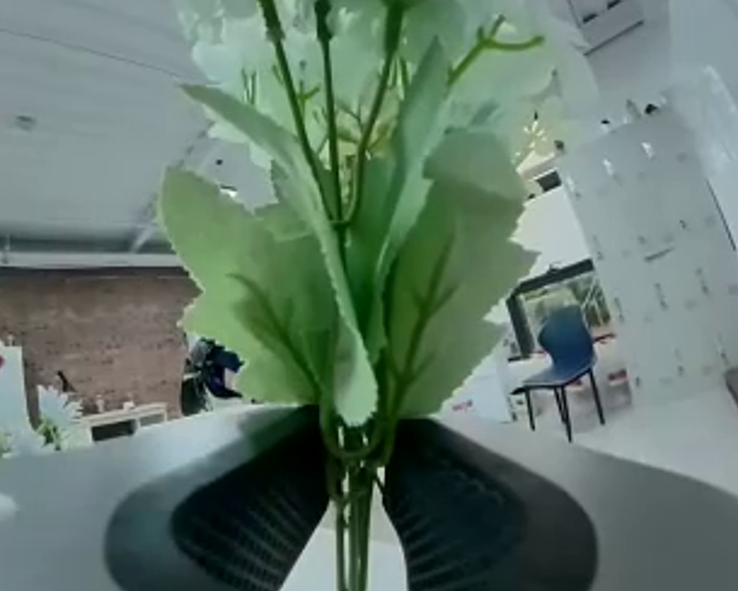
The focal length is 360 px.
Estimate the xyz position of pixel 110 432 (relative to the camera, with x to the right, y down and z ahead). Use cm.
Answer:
(-287.2, 164.4, 362.0)

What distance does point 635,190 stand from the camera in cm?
215.9

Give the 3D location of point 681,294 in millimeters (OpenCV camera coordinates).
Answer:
(2065, 73, 2037)

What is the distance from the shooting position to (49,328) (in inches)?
138.51

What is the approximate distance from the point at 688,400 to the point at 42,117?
15.879 feet

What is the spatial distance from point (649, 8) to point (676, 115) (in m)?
1.093

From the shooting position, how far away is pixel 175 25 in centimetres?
161.4

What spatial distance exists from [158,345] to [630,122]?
553.5cm

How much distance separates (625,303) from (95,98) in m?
3.990

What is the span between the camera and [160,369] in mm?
4438

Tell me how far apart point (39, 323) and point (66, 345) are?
1.316ft

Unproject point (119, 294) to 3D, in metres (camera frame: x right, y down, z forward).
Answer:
(-3.202, 0.084, 4.229)

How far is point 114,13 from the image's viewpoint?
54.62 inches

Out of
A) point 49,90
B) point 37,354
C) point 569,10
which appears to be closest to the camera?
point 49,90

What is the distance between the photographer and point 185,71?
6.556 ft

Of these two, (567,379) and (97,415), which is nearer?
(567,379)

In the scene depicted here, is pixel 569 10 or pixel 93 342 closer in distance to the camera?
pixel 569 10

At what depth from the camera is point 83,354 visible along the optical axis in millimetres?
3757

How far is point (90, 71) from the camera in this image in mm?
1705

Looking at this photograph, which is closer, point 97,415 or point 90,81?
point 90,81

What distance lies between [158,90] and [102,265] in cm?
284.5

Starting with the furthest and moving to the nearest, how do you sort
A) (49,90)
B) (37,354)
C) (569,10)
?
1. (37,354)
2. (569,10)
3. (49,90)

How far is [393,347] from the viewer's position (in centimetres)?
10.1
